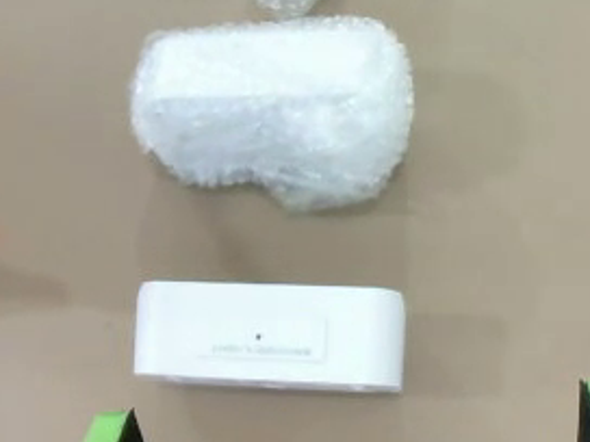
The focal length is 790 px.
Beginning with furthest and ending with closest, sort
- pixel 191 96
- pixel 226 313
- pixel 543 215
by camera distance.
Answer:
pixel 543 215 → pixel 191 96 → pixel 226 313

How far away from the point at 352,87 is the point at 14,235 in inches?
9.66

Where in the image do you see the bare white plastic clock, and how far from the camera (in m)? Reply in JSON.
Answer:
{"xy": [270, 336], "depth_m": 0.373}

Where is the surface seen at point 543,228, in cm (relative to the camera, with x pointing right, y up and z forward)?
(14.4, -0.5, 44.4)

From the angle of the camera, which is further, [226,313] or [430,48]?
[430,48]

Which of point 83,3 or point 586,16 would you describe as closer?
point 586,16

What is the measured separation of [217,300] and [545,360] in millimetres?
184

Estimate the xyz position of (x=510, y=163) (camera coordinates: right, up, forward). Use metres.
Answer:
(0.129, 0.034, 0.459)

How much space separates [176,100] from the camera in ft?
1.353

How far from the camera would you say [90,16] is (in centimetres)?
53.8

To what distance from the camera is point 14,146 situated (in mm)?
514

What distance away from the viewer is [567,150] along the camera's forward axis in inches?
17.97

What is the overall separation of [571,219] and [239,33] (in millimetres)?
219

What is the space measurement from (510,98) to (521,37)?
4.6cm

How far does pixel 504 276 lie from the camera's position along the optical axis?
439 millimetres

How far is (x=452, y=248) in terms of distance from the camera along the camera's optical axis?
44.8 centimetres

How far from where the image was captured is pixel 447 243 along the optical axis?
450 mm

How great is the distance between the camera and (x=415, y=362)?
0.431 metres
